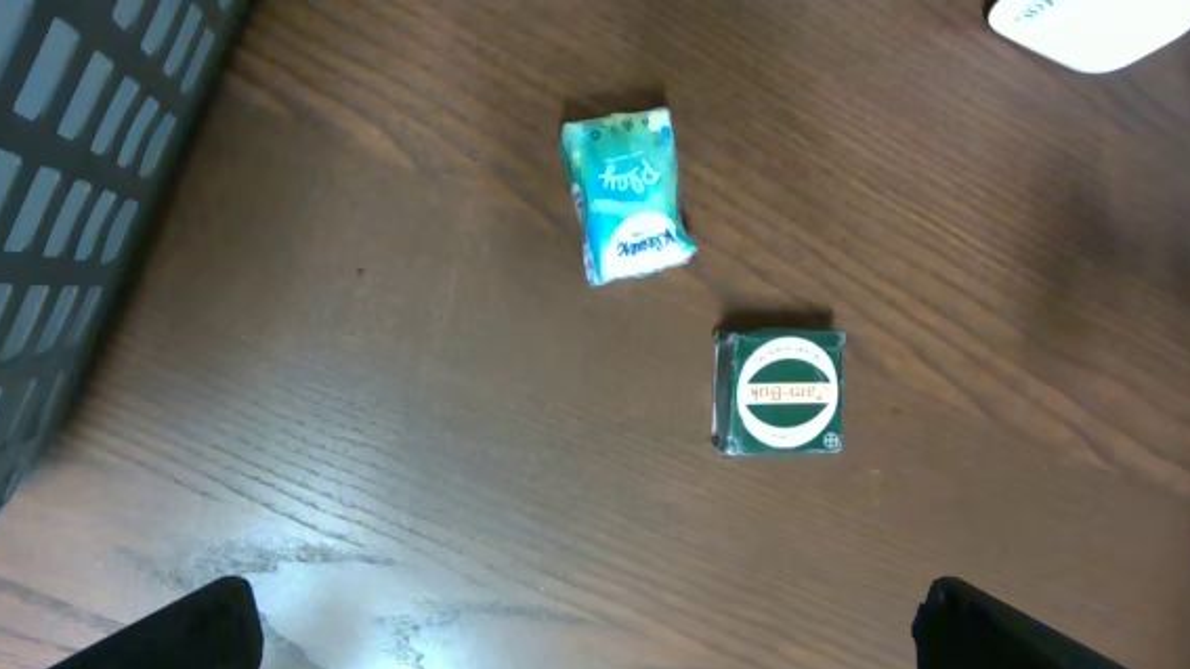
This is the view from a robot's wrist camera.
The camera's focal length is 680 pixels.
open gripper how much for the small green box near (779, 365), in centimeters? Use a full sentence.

The span of the small green box near (779, 365) from edge to edge is 6.6 cm.

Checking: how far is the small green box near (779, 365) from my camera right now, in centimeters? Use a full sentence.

In this image, the depth of the small green box near (779, 365) is roughly 34.2 cm.

